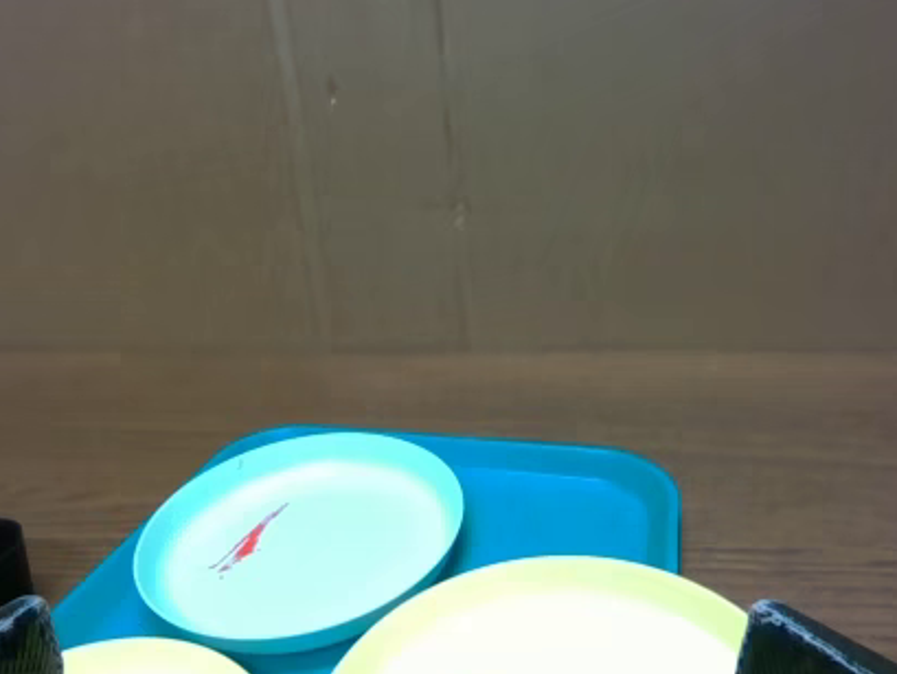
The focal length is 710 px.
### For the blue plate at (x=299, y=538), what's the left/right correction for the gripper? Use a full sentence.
The lateral move that lines the hand up with the blue plate at (x=299, y=538) is 5.8 centimeters to the left.

